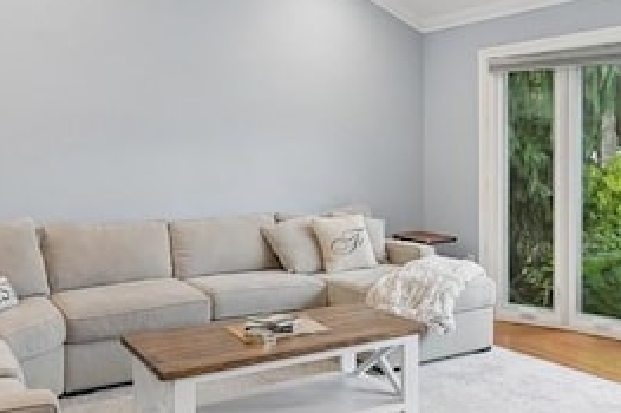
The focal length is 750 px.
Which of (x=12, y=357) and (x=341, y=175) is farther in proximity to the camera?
(x=341, y=175)

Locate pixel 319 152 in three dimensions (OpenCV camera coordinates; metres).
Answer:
(0.09, -0.44, 5.88)

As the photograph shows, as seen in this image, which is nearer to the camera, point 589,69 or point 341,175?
point 589,69

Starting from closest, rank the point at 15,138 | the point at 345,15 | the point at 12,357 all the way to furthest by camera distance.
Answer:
the point at 12,357 < the point at 15,138 < the point at 345,15

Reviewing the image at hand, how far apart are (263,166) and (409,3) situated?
1809mm

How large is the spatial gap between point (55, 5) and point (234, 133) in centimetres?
145

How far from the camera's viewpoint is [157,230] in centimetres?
501

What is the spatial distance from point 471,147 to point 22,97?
3206mm

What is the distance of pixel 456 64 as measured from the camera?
595cm

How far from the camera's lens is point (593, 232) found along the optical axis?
16.9 feet

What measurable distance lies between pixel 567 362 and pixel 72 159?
3335 millimetres

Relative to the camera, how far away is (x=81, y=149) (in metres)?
5.03

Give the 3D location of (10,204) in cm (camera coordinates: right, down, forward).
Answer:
(-179, -4, 487)

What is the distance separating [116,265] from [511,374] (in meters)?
2.42

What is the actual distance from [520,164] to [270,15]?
2.21 metres

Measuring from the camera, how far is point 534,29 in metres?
5.21

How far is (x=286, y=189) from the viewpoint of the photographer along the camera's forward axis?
576 centimetres

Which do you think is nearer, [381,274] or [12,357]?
[12,357]

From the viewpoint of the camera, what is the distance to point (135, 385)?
3.66 meters

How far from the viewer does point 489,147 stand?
18.6 feet

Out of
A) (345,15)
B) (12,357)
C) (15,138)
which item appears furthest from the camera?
(345,15)

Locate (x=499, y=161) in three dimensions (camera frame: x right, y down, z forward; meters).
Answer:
(1.47, -0.35, 5.65)

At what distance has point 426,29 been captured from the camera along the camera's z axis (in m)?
6.22
